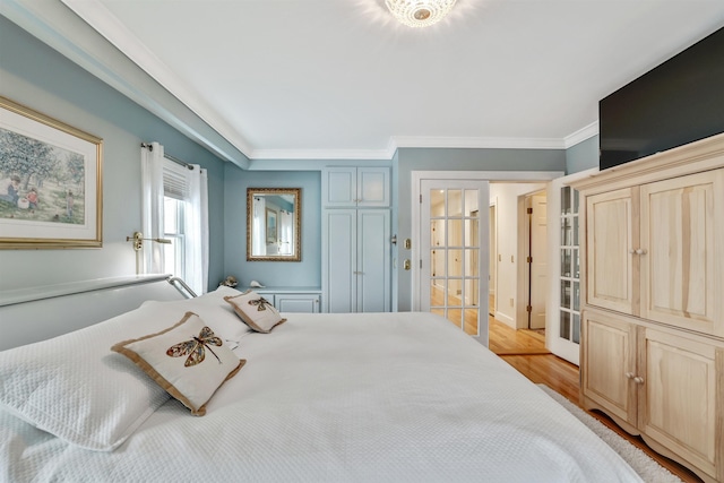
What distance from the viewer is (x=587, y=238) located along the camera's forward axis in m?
2.16

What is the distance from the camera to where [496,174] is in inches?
126

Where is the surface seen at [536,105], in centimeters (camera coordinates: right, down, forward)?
(147, -115, 241)

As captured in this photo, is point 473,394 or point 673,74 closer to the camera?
point 473,394

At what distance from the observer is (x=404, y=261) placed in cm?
321

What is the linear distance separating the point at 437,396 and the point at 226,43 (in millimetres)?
2133

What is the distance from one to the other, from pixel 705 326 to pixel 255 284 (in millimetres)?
3828

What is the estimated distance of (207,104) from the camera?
7.93ft

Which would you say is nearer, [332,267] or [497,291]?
[332,267]

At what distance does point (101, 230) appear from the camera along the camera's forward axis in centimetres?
179

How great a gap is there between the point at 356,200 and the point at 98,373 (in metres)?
2.95

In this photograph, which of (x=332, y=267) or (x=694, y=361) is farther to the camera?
(x=332, y=267)

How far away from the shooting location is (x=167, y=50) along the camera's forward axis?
5.68 ft

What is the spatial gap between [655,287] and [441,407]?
5.29ft

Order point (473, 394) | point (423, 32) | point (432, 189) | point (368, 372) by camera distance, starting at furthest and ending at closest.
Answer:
point (432, 189), point (423, 32), point (368, 372), point (473, 394)

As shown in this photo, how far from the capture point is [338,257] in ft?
11.9

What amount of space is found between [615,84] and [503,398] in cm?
243

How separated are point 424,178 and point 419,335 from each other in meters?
1.90

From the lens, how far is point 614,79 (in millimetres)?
2047

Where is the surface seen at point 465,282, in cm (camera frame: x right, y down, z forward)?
(117, 46, 323)

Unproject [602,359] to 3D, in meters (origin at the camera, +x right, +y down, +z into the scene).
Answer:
(1.70, 0.83, 2.03)

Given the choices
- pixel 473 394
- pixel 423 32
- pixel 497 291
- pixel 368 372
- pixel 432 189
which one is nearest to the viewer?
pixel 473 394

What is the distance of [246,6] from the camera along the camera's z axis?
1405 millimetres
